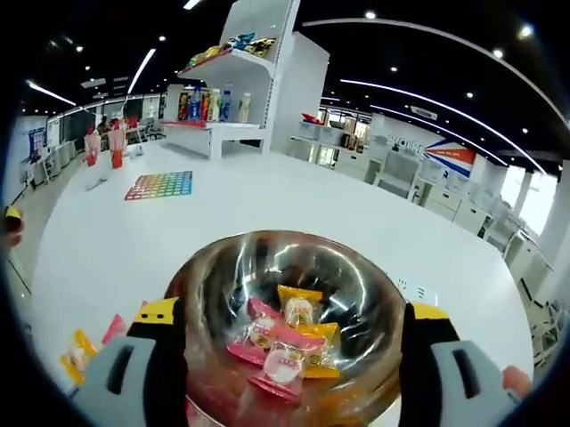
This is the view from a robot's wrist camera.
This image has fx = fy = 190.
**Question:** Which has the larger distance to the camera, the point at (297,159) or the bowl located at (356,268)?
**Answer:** point at (297,159)

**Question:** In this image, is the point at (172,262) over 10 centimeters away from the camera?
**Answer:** yes

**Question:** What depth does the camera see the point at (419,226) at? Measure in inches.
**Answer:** 19.9

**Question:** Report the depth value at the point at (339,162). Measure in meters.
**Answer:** 2.179

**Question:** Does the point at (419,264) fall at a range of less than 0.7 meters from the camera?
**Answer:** yes

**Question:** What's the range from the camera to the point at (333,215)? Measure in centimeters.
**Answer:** 46.4

